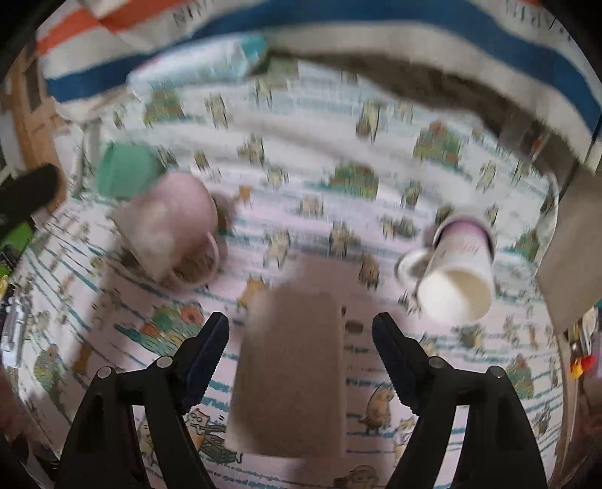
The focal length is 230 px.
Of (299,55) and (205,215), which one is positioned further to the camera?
(299,55)

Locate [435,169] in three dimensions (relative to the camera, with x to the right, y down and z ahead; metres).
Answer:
(0.185, -0.116, 0.265)

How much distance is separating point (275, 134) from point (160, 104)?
18.9 cm

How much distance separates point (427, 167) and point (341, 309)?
0.222 meters

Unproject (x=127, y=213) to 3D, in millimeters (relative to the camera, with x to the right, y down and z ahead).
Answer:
(-152, -36, 159)

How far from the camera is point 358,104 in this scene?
228 mm

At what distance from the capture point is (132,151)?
0.847 ft

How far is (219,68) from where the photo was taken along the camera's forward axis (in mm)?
208

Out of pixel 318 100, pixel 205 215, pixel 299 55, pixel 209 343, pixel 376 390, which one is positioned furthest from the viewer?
pixel 299 55

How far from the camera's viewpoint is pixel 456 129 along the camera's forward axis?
0.720 ft

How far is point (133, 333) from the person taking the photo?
171 millimetres

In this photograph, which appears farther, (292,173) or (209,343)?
(292,173)

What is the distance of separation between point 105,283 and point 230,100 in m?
0.272

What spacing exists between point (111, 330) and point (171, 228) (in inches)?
5.09

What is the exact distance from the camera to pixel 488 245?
200 mm

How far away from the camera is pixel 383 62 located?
283 millimetres

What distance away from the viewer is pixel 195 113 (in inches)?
10.12
